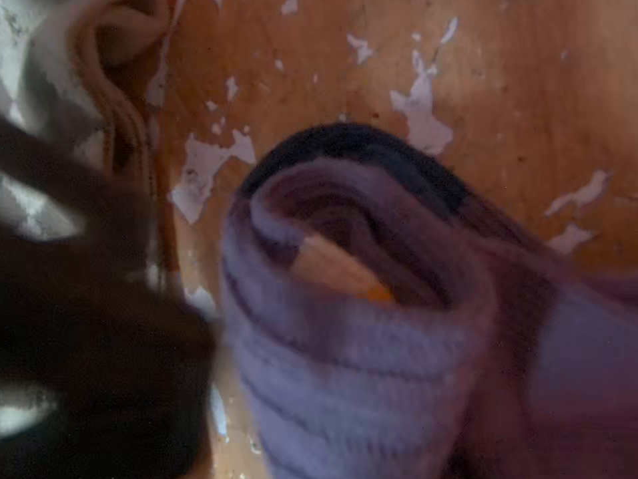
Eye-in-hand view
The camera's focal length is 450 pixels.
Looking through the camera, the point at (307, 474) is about three inches away.
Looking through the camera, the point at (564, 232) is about three inches away.
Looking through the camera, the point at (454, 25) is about three inches away.
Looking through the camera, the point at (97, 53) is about four inches away.
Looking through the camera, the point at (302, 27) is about four inches away.
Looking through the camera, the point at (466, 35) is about three inches away.
